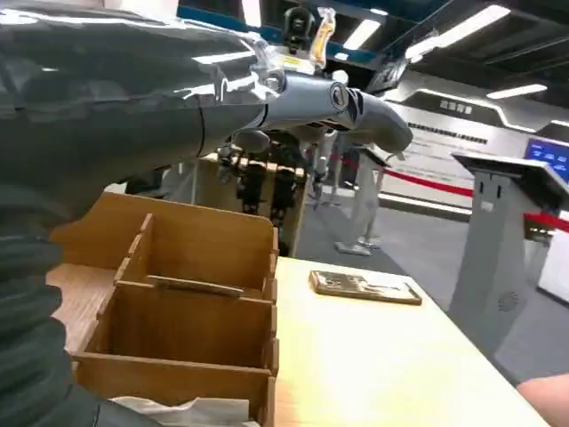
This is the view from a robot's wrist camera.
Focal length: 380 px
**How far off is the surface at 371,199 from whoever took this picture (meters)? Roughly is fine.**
~3.55 m

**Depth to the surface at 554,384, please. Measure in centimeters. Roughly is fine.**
~67 cm

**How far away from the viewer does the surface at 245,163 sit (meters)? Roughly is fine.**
~2.24 m

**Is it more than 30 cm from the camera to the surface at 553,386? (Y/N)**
Y

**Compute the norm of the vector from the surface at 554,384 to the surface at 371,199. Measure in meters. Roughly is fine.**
~2.94 m

